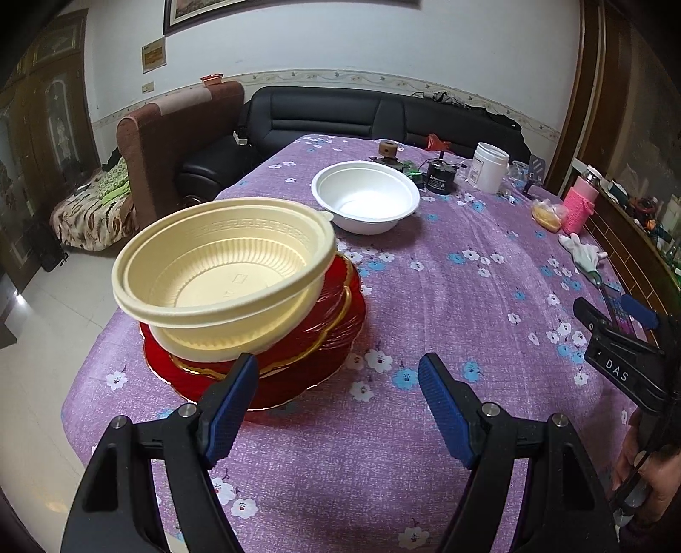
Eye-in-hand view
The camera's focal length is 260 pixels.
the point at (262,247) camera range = 200 mm
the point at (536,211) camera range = 460 mm
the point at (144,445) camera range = 54 mm
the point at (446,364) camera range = 228 mm
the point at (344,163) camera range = 379 mm
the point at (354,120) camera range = 1290 mm
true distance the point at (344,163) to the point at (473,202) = 264 mm
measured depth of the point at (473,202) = 447 mm
